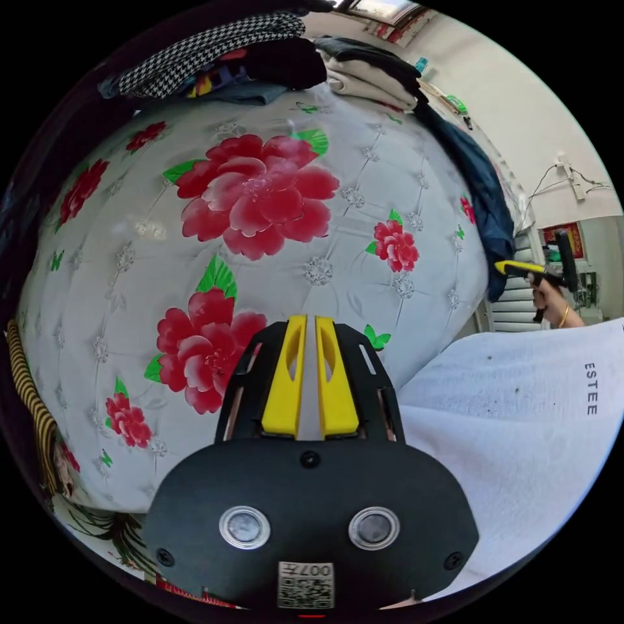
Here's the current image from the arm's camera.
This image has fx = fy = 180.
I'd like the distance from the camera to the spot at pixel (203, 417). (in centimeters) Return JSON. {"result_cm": 21.6}
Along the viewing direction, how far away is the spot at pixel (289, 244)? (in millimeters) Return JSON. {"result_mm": 245}
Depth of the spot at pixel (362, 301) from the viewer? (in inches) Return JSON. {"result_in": 10.7}
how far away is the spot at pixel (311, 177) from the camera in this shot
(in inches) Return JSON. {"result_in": 10.0}
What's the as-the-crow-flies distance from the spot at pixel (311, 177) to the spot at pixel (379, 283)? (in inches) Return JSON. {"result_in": 8.4}
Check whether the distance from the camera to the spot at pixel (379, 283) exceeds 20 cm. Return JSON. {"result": true}
